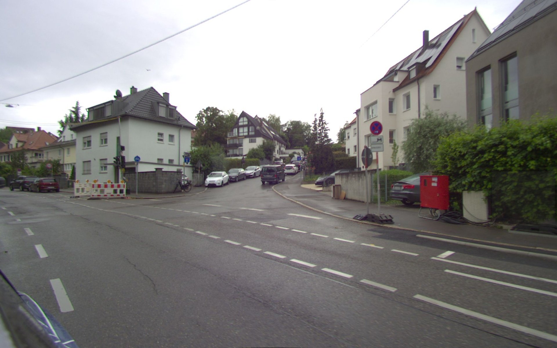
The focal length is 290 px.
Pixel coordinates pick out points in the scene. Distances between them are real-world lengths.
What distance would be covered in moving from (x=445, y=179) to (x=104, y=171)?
34322 mm

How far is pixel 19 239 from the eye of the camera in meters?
7.02

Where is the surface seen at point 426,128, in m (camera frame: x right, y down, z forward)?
(7.73, -2.18, 14.64)

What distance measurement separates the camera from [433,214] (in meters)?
9.02

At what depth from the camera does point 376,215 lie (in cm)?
998

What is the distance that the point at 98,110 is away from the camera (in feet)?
112

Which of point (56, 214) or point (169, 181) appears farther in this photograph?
point (169, 181)

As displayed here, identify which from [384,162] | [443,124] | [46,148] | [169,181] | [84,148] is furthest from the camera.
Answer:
[46,148]

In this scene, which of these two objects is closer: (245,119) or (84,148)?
(84,148)

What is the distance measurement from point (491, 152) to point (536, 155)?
2.98 ft

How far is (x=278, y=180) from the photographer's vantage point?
106 ft

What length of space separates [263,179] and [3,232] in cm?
2458

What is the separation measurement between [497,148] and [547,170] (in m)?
1.12

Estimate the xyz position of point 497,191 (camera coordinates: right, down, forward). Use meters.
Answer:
(5.77, 0.46, 7.49)

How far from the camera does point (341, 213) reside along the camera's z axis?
422 inches

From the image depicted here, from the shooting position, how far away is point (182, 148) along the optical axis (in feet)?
116

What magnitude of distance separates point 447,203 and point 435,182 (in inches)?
26.7

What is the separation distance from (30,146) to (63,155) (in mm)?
17581

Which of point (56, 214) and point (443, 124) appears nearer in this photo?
point (56, 214)

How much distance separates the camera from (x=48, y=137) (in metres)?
66.7

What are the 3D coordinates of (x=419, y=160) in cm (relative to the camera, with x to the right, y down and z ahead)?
(763, -63, 1521)

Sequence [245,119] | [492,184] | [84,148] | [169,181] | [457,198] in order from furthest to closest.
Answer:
1. [245,119]
2. [84,148]
3. [169,181]
4. [457,198]
5. [492,184]

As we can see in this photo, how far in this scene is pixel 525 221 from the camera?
21.4 ft
